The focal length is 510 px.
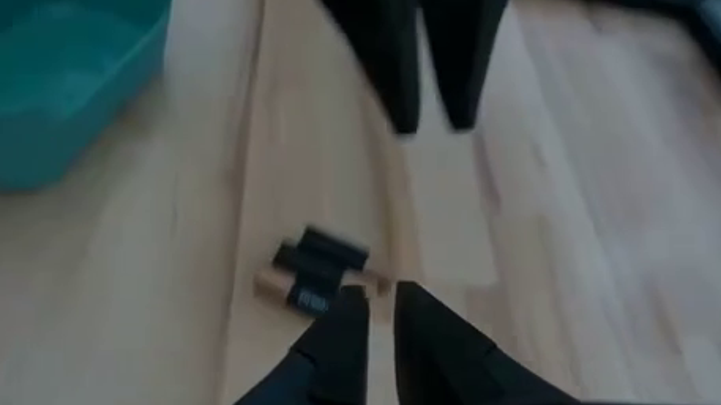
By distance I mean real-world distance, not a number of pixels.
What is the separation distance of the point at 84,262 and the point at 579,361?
0.235 meters

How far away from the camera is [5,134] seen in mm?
200

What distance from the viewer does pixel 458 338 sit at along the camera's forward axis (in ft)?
0.259

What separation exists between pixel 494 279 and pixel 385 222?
63 mm

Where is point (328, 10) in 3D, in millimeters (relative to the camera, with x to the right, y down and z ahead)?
(-13, -75, 202)

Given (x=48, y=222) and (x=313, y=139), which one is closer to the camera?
(x=48, y=222)

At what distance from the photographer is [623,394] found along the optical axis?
249 millimetres

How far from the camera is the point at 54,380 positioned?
18.5 cm

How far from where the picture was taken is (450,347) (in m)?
0.076

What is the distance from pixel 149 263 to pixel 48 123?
0.239ft

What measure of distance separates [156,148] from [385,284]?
13.8 centimetres

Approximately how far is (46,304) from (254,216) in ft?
0.328

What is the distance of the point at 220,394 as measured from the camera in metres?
0.199

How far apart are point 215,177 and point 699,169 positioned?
1.080ft

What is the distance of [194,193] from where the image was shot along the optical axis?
0.253m

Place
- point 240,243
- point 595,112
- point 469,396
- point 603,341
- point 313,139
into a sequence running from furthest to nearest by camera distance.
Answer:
point 595,112 > point 313,139 > point 603,341 > point 240,243 > point 469,396

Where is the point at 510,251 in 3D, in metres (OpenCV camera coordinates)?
(0.080, 0.027, 0.284)

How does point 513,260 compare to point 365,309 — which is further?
point 513,260

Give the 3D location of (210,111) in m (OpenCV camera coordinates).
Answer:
(-0.086, -0.052, 0.290)

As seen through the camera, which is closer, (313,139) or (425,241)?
(425,241)

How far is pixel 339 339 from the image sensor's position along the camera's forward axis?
77 millimetres

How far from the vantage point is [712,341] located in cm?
28.2

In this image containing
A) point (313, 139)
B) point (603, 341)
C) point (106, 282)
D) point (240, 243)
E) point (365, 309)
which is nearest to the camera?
point (365, 309)
